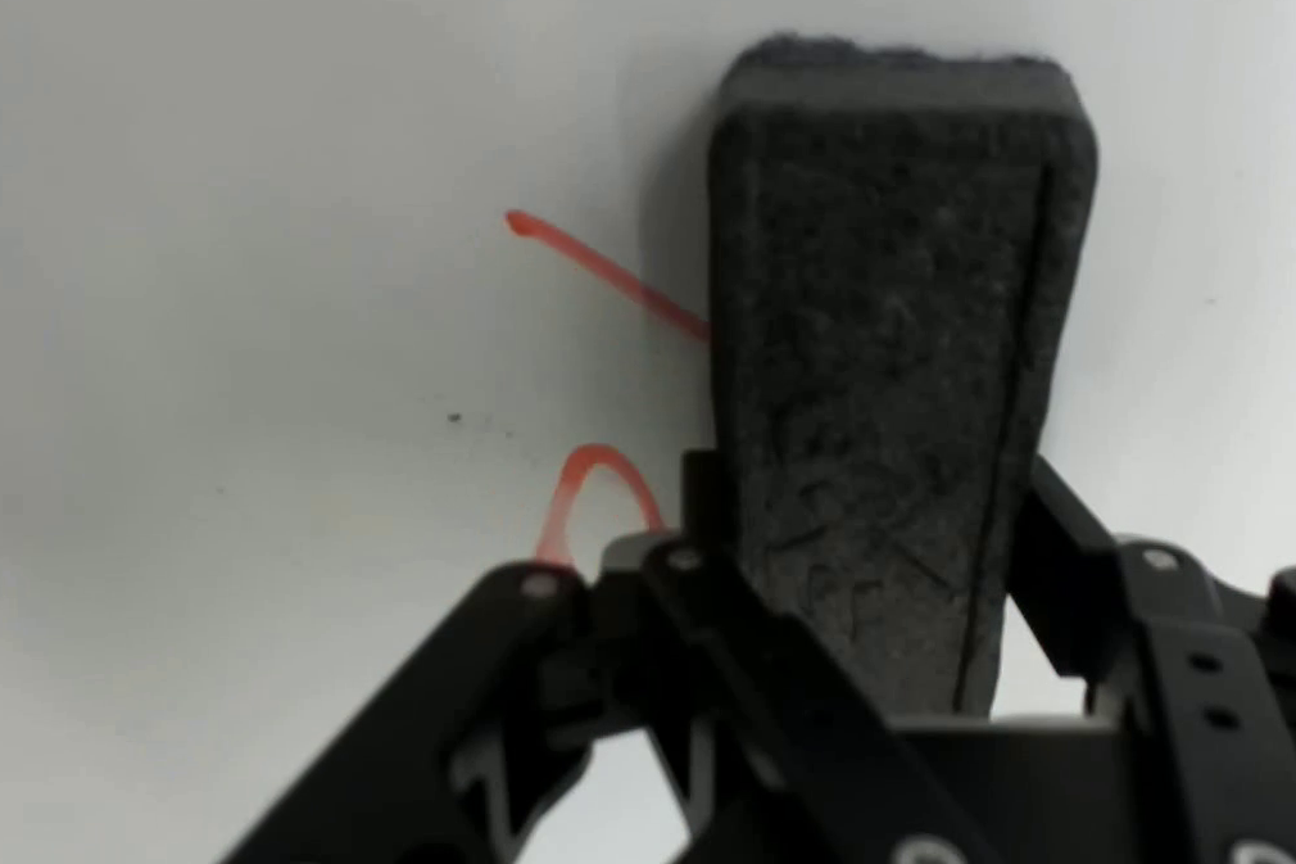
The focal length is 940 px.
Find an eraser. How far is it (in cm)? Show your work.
Position in the image: (891, 312)
Endpoints: (711, 364), (1048, 396)
Apparent size = √((1048 - 711)² + (396 - 364)²) = 339 px
True size ≈ 4.9 cm
Distance from the camera = focal length · true size / apparent size = 940 · 4.9 / 339 = 13.6 cm
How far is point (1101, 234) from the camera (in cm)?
16.1
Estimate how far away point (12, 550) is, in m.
0.21
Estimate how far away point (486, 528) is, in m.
0.20
